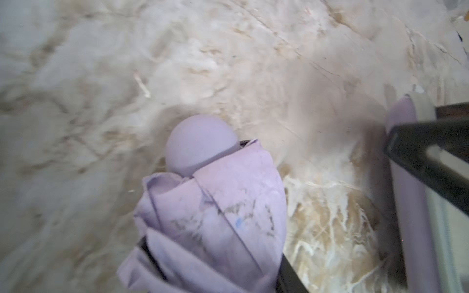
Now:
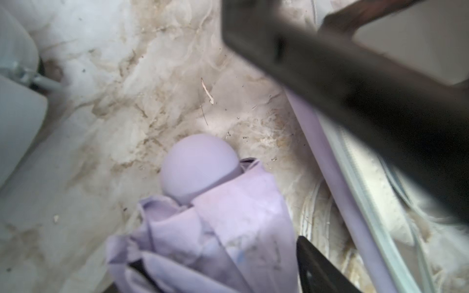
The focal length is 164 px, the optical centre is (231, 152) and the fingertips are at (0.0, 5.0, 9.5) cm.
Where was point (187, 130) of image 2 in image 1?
[117, 126]
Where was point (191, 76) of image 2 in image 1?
[122, 68]
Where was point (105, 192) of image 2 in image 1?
[11, 197]
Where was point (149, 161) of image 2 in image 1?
[69, 160]
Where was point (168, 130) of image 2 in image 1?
[93, 126]
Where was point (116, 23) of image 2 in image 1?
[28, 7]
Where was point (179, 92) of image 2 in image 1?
[108, 85]
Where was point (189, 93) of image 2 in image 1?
[119, 86]
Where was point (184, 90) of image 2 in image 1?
[113, 83]
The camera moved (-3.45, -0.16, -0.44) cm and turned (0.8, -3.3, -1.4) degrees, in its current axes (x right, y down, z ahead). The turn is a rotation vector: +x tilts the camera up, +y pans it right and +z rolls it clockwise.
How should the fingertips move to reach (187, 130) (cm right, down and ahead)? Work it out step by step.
In image 1: (117, 126)
Lens distortion: small
With the camera's turn undone = (117, 126) rotated by (-0.8, 3.3, 1.4) degrees = (131, 127)
Shift in x = 131 − 187 = -56 px
Pixels from centre = 131 − 231 = -100 px
Depth = (focal length × move right − pixels from centre × move ahead) / shift = (164 × (-3.45) − (-100) × (-0.44)) / (-56) = (-565.8 − 44) / (-56) = -609.8 / (-56) = 10.9 cm
Right of the camera = (x − centre x) × depth / focal length = (187 − 231) × 10.9 / 164 = -2.9 cm
Down from the camera = (y − centre y) × depth / focal length = (130 − 152) × 10.9 / 164 = -1.5 cm
From the fingertips = (right, down, depth) − fingertips = (-2.9, -1.5, 10.9) − (0.0, 5.0, 9.5) = (-2.9, -6.5, 1.4) cm
If I closed now, would that point be between the fingertips? no
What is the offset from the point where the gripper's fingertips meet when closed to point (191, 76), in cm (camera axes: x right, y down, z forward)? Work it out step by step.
In image 1: (122, 68)
Lens distortion: small
With the camera's turn undone = (122, 68) rotated by (-0.8, 3.3, 1.4) degrees = (138, 71)
Shift in x = 138 − 191 = -53 px
Pixels from centre = 138 − 231 = -93 px
Depth = (focal length × move right − pixels from centre × move ahead) / shift = (164 × (-3.45) − (-93) × (-0.44)) / (-53) = (-565.8 − 40.92) / (-53) = -606.72 / (-53) = 11.4 cm
Right of the camera ≈ -2.8 cm
Down from the camera ≈ -4.9 cm
From the fingertips = (right, down, depth) − fingertips = (-2.8, -4.9, 11.4) − (0.0, 5.0, 9.5) = (-2.8, -9.9, 1.9) cm
If I closed now, would that point be between the fingertips? no
